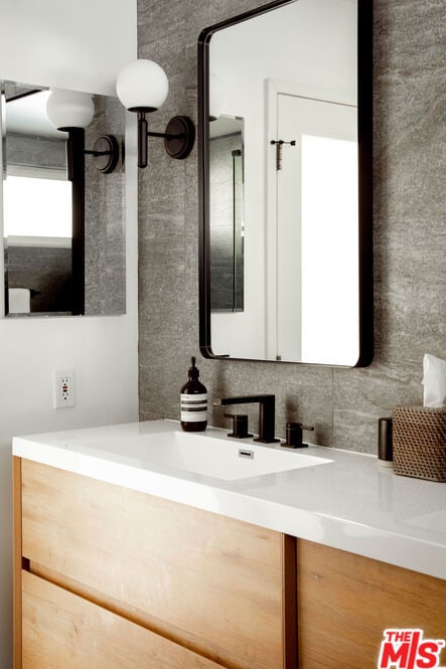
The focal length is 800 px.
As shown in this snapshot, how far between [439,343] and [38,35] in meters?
1.40

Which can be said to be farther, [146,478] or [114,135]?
[114,135]

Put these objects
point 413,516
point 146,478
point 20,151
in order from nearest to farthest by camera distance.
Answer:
point 413,516 < point 146,478 < point 20,151

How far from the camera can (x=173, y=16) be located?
231 centimetres

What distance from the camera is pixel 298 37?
1.89 meters

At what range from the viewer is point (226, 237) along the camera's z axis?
213 cm

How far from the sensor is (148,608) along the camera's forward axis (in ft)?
5.34

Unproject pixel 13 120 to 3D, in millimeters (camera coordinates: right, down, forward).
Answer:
(-565, -578, 2154)

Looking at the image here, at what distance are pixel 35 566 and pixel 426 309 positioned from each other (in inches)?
45.4

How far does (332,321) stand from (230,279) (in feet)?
1.28

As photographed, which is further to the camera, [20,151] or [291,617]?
[20,151]

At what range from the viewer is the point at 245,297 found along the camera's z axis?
2.07 meters

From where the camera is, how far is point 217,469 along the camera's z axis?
6.58ft

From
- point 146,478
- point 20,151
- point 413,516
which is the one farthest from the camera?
point 20,151

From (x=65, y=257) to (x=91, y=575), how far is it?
901 millimetres

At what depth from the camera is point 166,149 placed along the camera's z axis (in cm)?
230

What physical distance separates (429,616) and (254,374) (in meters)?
1.02

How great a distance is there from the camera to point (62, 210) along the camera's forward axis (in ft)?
7.41

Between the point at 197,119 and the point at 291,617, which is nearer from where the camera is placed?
the point at 291,617

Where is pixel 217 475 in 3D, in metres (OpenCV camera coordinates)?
(-0.01, 0.35, 1.98)

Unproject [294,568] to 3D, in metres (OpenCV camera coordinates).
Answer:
(0.12, 0.39, 1.33)

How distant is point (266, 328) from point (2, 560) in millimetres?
947

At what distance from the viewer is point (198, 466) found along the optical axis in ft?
6.75
